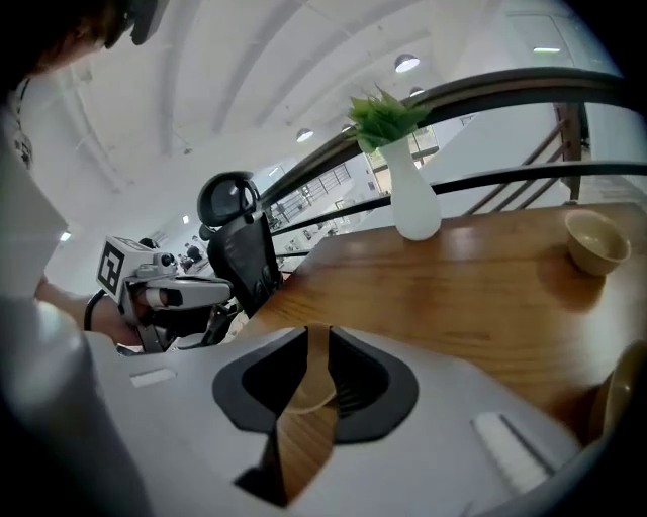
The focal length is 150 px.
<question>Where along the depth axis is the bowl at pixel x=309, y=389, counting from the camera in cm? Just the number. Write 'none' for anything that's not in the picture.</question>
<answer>16.9</answer>
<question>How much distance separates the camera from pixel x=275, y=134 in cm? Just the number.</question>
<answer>414.7</answer>
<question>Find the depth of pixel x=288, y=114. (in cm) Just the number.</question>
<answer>383.2</answer>
